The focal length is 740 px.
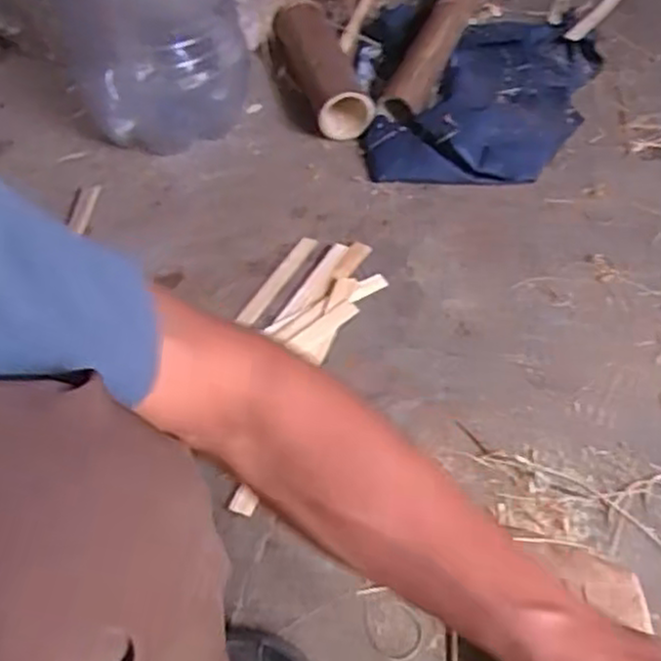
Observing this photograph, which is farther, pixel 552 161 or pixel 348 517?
pixel 552 161

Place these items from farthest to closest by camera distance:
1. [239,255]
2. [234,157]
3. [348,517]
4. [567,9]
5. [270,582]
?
[567,9]
[234,157]
[239,255]
[270,582]
[348,517]

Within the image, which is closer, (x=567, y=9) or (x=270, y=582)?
(x=270, y=582)

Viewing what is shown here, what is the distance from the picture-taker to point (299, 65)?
1.16 metres

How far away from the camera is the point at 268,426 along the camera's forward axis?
35.8 cm

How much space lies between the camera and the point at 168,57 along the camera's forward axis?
107.3 centimetres

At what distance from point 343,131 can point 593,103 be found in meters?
0.39

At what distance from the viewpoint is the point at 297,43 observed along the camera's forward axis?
1.20 meters

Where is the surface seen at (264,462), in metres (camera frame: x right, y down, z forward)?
(-0.031, 0.062, 0.364)

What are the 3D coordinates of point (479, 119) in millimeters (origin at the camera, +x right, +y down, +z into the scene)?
(212, -299, 1018)

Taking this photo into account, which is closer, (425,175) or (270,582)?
(270,582)

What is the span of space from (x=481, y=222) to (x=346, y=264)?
0.20 metres

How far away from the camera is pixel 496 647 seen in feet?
1.08

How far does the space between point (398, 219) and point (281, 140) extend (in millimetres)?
263

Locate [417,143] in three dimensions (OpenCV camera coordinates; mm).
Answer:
(124, -267, 1029)

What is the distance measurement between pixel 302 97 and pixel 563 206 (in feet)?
1.53

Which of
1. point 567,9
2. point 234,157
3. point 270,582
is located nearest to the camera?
point 270,582

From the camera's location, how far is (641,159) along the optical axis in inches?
40.83

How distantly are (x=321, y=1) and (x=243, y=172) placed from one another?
433mm

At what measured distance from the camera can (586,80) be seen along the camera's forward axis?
113.6 centimetres

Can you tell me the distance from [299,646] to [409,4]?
3.662ft

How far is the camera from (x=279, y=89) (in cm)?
121.9

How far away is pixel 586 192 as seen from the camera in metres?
1.00
